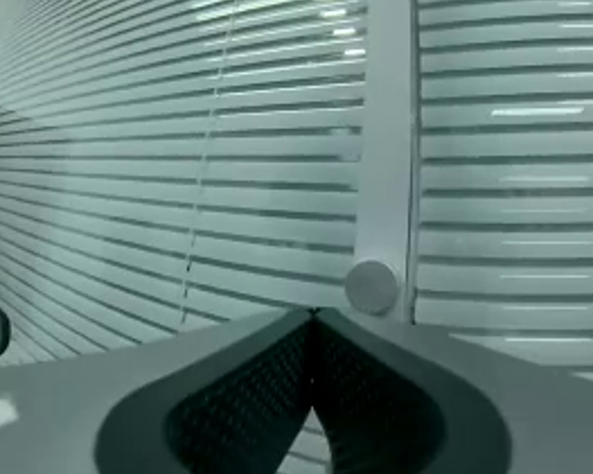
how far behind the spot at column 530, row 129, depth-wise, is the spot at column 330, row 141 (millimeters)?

69 mm

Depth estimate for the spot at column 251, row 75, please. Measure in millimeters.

296 mm

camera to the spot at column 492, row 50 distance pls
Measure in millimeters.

200 mm

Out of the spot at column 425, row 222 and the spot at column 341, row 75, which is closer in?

the spot at column 425, row 222

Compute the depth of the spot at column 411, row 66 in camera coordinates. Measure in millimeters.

205 mm

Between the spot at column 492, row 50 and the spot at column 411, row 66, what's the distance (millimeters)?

68 mm

